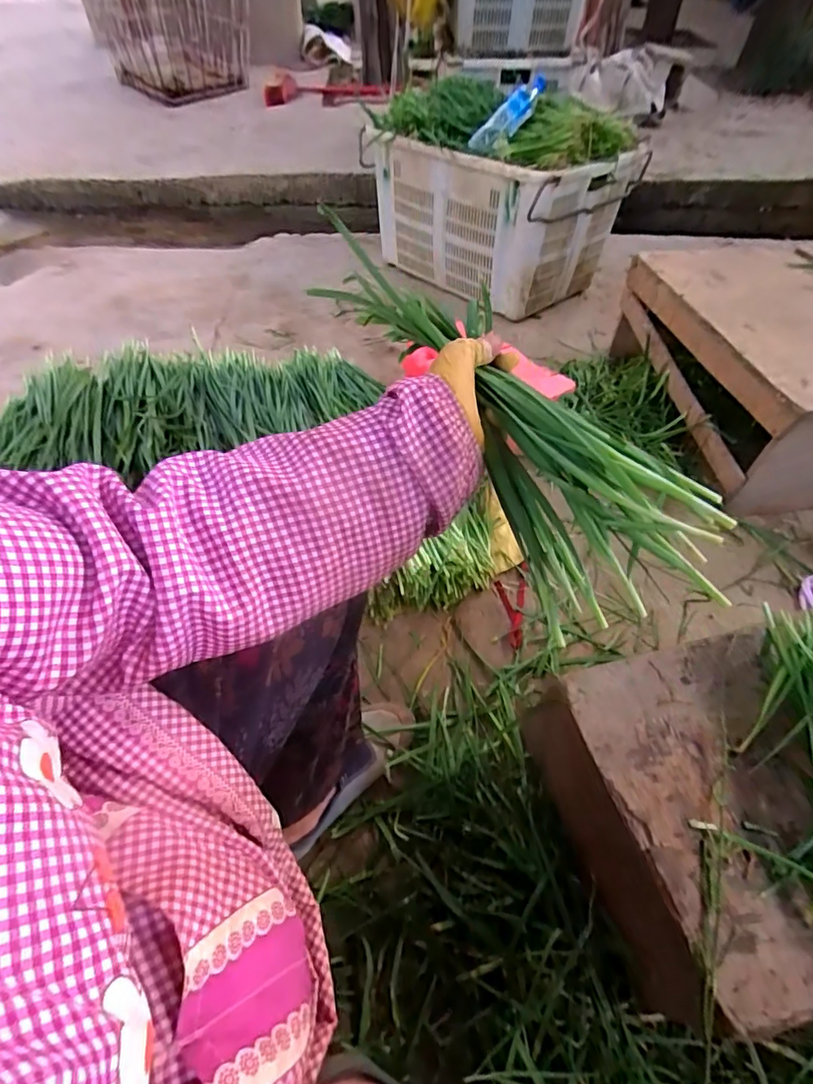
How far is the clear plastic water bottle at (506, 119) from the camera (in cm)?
125.3
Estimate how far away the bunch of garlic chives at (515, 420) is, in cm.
40.1
